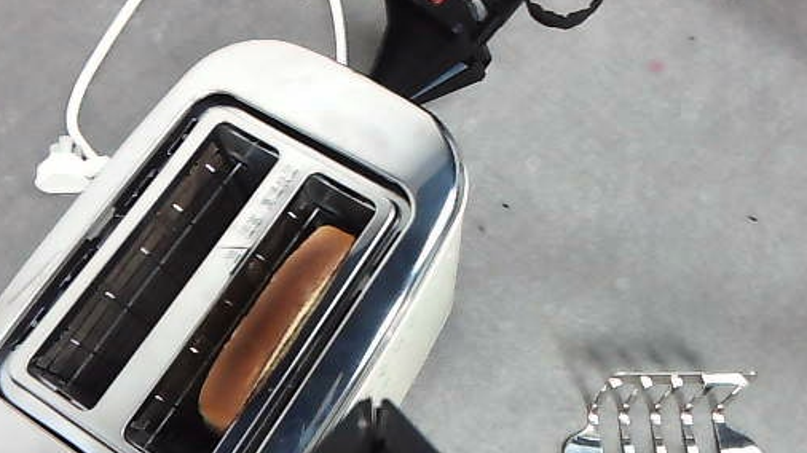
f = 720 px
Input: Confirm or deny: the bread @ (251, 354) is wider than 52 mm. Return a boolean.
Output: False
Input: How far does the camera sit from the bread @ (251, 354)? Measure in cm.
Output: It's 29.4 cm away.
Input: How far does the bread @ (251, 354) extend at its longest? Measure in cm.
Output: Roughly 10.0 cm at its longest.
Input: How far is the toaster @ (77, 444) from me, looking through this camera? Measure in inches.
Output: About 11.7 in from the camera.
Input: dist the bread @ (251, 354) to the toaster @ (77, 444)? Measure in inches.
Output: About 3.1 in apart.
